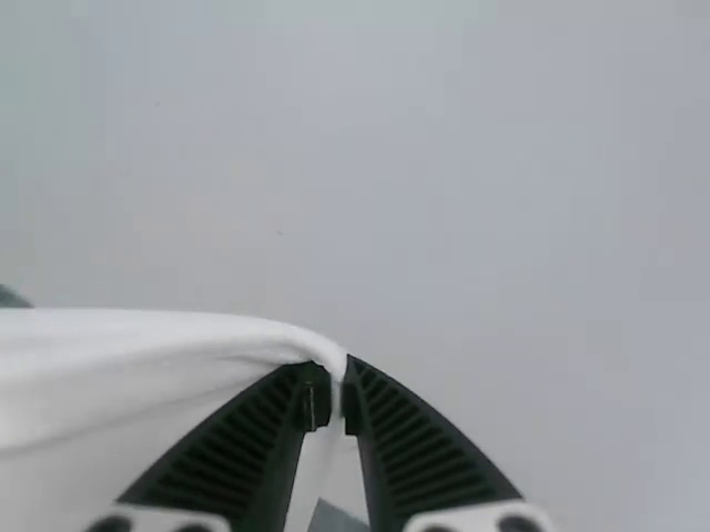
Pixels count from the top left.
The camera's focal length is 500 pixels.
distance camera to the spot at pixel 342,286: 25.7 cm
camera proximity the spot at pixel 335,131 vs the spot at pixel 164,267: The spot at pixel 335,131
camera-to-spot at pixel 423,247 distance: 24.3 cm
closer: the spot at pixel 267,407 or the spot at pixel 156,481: The spot at pixel 156,481
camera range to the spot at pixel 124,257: 25.0 cm
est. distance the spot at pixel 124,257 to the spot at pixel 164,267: 2.0 cm
